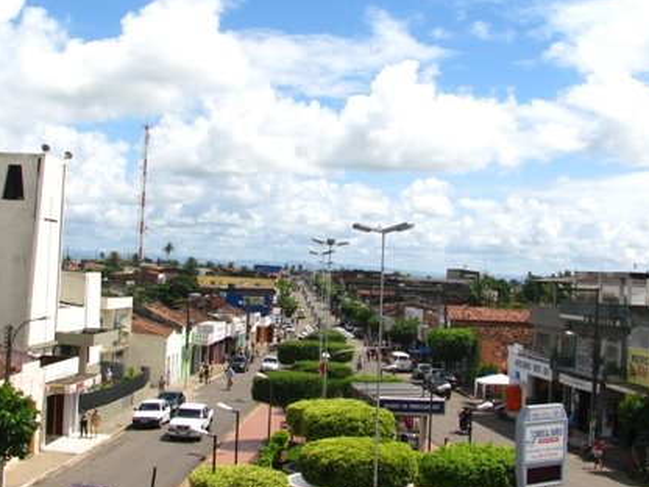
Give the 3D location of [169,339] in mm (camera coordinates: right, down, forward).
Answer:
(-9319, 5775, 58310)

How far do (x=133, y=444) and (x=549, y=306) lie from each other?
24.3 m

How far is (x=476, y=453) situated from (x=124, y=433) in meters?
23.1

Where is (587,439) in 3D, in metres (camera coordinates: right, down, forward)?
(11.62, 8.66, 42.44)

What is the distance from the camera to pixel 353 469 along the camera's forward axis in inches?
945

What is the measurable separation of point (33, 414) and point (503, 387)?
35.8 meters

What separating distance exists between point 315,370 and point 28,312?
16497 mm

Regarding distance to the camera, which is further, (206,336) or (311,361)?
(206,336)

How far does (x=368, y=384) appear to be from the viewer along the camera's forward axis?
133 ft

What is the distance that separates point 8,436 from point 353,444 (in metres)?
9.31

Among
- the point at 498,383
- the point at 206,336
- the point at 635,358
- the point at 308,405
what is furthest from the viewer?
the point at 206,336

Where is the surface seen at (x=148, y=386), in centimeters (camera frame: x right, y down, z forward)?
(-1016, 828, 5622)

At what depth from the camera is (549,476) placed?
21.0 metres

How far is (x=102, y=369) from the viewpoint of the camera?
49338 millimetres

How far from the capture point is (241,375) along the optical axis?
70.6m

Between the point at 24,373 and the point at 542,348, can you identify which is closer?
the point at 24,373

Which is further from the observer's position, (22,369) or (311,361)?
(311,361)

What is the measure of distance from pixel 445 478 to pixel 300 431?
10.4m

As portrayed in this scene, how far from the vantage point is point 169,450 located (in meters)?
38.1

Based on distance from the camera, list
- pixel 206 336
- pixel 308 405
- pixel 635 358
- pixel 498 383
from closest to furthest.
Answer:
pixel 308 405 → pixel 635 358 → pixel 498 383 → pixel 206 336

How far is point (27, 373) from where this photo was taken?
34.7m

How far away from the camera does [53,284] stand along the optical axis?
4060cm

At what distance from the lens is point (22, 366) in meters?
34.4
